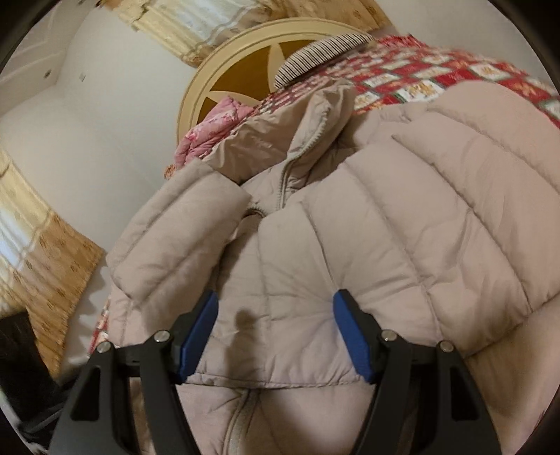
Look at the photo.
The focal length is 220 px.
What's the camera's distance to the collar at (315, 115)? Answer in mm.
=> 195 millimeters
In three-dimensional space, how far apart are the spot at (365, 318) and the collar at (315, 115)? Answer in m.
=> 0.197 meters
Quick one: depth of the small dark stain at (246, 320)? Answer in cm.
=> 13.9 centimeters
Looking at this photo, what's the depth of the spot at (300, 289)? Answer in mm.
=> 133 millimeters
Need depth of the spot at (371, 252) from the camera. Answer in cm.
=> 11.1 centimeters
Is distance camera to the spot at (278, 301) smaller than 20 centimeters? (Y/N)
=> Y
